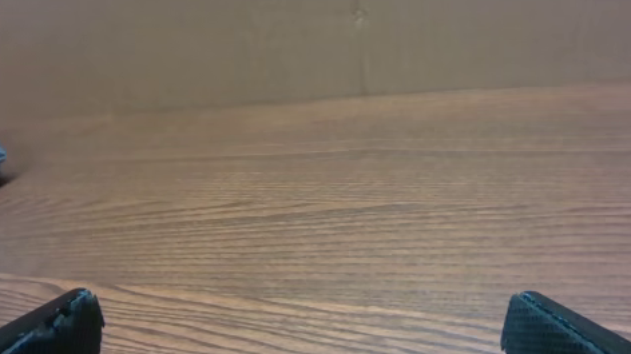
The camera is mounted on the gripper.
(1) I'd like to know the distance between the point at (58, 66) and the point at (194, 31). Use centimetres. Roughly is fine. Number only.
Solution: 27
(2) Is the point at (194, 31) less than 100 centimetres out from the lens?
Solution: Yes
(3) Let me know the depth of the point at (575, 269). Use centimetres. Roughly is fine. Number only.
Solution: 32
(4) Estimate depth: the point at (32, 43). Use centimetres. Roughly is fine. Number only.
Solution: 69
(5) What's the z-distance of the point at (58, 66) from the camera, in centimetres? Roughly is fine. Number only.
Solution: 71
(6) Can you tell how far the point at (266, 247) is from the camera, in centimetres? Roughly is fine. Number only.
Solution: 39
